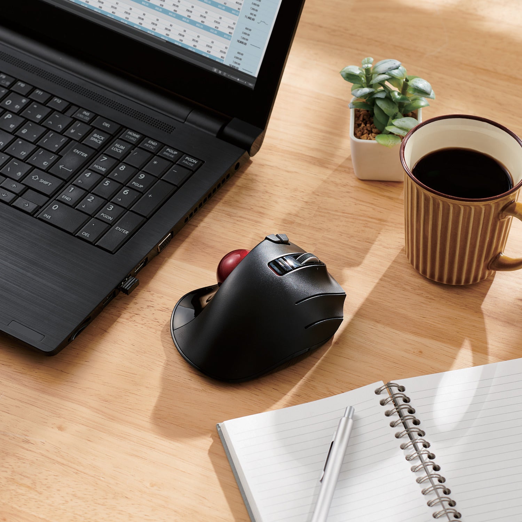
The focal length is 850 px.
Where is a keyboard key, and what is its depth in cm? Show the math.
Pixel: (63, 216)
Edges: (41, 211), (84, 222)
Apparent size = sqrt((84 - 41)^2 + (222 - 211)^2) = 44 px
True size ≈ 3.2 cm
Distance from the camera = focal length * true size / apparent size = 850 * 3.2 / 44 = 61.8 cm
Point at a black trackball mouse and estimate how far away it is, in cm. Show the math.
Pixel: (258, 312)
Edges: (180, 351), (330, 276)
Apparent size = sqrt((330 - 180)^2 + (351 - 276)^2) = 168 px
True size ≈ 10.9 cm
Distance from the camera = focal length * true size / apparent size = 850 * 10.9 / 168 = 55.1 cm
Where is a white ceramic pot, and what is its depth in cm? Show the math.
Pixel: (375, 156)
Edges: (349, 134), (403, 180)
Apparent size = sqrt((403 - 349)^2 + (180 - 134)^2) = 71 px
True size ≈ 5.5 cm
Distance from the camera = focal length * true size / apparent size = 850 * 5.5 / 71 = 65.8 cm
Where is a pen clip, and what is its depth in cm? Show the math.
Pixel: (327, 456)
Edges: (320, 482), (335, 429)
Apparent size = sqrt((335 - 320)^2 + (482 - 429)^2) = 55 px
True size ≈ 3.3 cm
Distance from the camera = focal length * true size / apparent size = 850 * 3.3 / 55 = 51.0 cm
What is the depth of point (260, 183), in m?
0.68
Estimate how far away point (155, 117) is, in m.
0.67
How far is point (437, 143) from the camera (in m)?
0.59
